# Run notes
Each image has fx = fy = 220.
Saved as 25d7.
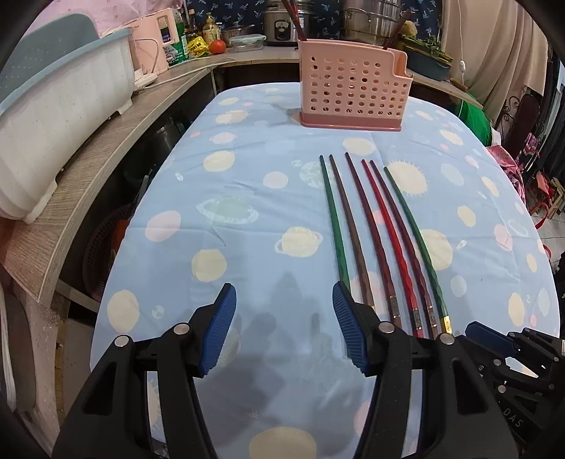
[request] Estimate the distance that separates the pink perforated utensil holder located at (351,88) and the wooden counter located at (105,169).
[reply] About 14.3 inches
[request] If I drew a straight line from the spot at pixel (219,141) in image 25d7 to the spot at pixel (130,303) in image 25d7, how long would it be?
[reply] About 10.4 inches
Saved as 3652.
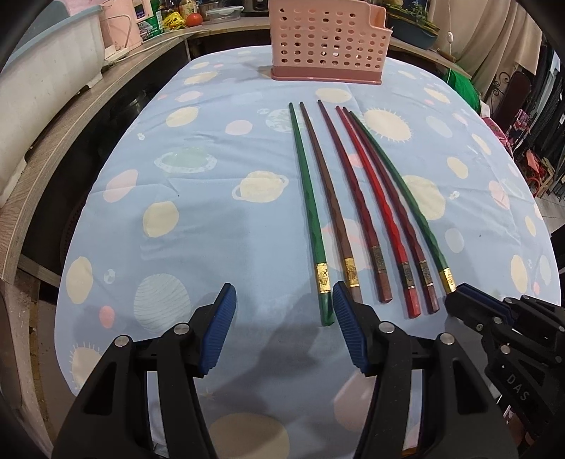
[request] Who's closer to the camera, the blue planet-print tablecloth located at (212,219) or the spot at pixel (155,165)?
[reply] The blue planet-print tablecloth located at (212,219)
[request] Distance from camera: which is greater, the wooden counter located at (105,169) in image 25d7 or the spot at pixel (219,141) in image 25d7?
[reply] The spot at pixel (219,141) in image 25d7
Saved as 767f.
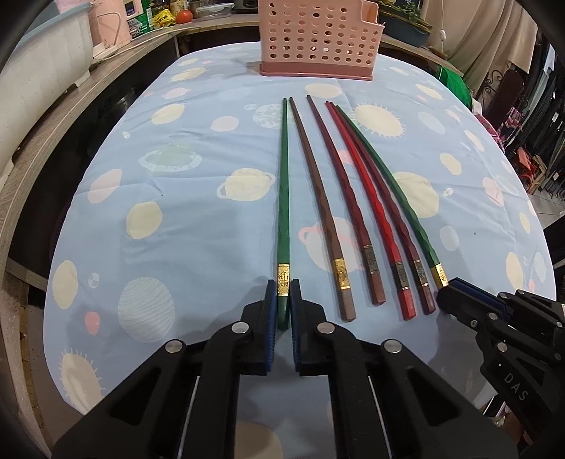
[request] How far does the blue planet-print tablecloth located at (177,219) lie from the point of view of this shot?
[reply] About 5.9 inches
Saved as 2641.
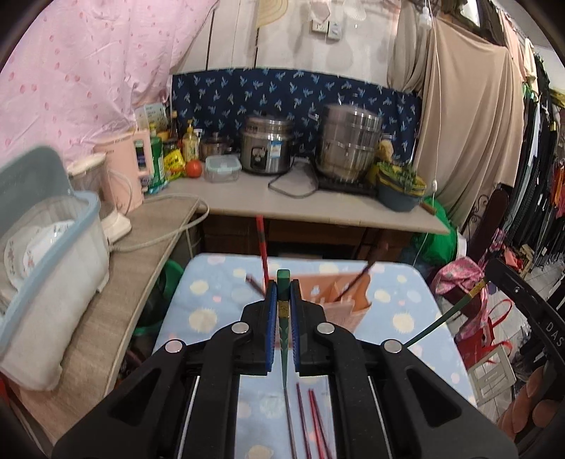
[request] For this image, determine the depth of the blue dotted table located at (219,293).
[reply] About 18.5 inches
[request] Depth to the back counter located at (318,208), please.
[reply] About 30.7 inches
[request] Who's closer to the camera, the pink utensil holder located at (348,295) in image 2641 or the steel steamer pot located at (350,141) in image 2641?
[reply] The pink utensil holder
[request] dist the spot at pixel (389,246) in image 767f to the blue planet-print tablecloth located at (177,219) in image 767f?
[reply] About 6.2 inches
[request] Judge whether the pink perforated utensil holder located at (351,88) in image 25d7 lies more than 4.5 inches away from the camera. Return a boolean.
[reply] True
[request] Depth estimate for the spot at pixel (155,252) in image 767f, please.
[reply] About 5.4 inches
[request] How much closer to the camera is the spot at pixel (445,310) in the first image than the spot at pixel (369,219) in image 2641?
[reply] 24.3 inches
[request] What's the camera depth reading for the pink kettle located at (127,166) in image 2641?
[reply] About 20.5 inches
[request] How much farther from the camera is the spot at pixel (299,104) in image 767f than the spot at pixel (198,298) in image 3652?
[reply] 3.6 inches
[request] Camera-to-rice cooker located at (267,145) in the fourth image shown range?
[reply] About 34.6 inches
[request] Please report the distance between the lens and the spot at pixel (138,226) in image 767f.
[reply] About 5.7 inches
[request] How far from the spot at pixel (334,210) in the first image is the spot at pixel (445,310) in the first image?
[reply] About 6.2 inches
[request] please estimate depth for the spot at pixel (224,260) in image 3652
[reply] About 5.7 inches
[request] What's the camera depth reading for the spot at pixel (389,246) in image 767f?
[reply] About 5.5 inches
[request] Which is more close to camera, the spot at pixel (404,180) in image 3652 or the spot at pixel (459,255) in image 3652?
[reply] The spot at pixel (459,255) in image 3652
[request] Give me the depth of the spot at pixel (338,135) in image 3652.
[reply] About 8.1 inches
